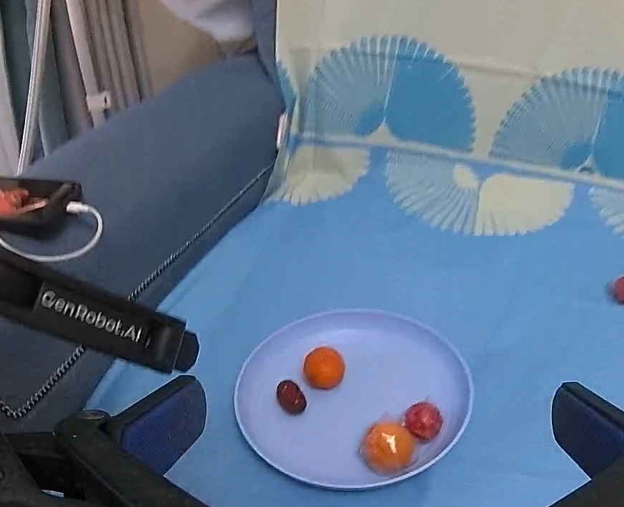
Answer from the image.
The distance between the lens and the point at (508, 441) is 397 millimeters.
Of the two, the point at (537, 97) and the point at (293, 472), the one nearest the camera is the point at (293, 472).
The point at (86, 101) lies at a distance from the point at (542, 93) of about 802 millimeters.
Measured from the camera, the point at (86, 101) is 936 millimeters away.
The picture puts the point at (216, 468) at a depth of 406 millimeters.
From the lens, the point at (542, 93) is about 671 millimeters away.
The estimated depth of the point at (424, 372) from the camera is 462 millimeters.
